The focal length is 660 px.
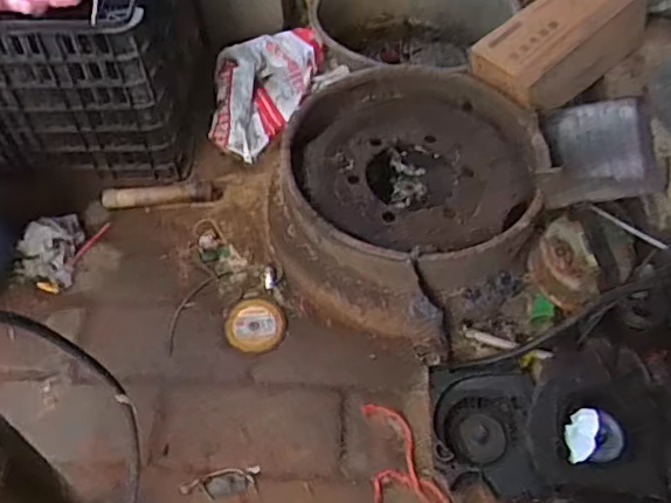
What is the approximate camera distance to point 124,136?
1.078 meters

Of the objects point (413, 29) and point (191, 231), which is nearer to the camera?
point (191, 231)

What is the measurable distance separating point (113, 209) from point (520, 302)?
68.9cm

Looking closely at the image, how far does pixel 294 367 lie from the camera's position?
0.950 m

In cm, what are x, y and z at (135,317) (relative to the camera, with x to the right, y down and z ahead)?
(-30.6, 10.1, 100.1)

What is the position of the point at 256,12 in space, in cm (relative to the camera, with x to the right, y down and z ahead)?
(-16.2, -49.2, 134.9)

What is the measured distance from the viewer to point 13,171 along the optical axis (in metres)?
1.143

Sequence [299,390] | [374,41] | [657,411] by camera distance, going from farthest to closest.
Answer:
[374,41] → [299,390] → [657,411]

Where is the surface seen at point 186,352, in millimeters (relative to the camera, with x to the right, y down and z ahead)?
(-217, 147, 956)

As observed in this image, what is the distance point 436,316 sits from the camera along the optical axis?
0.877 meters

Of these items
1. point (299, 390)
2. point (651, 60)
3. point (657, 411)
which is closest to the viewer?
point (657, 411)

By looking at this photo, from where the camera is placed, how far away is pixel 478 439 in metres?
0.854

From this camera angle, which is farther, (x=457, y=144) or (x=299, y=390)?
(x=457, y=144)

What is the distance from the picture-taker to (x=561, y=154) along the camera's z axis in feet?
3.752

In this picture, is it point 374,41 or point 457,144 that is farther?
point 374,41

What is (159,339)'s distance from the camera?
3.194 feet

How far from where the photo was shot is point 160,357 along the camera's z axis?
95.1 centimetres

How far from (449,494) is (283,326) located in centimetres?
33.6

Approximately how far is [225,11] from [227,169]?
37.3 cm

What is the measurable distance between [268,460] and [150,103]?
570mm

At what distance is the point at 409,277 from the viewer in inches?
33.93

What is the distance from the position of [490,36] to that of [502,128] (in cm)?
18.0

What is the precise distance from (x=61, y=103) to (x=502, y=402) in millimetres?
795
